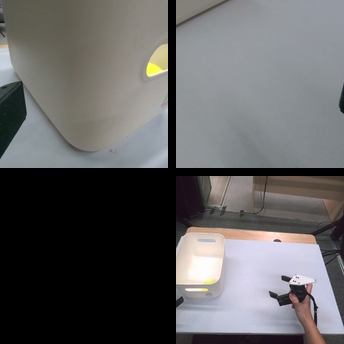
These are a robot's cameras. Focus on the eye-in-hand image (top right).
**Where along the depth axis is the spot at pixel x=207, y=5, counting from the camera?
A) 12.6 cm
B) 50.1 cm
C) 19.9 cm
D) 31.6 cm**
D)

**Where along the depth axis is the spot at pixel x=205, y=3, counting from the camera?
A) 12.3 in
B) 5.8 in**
A)

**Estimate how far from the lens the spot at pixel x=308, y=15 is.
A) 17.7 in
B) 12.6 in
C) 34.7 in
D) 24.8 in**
B)

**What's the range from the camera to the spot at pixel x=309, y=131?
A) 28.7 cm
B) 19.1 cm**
B)

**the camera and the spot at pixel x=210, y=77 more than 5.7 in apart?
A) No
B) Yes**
B)

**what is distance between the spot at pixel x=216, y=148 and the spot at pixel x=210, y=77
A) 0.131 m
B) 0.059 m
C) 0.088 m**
C)

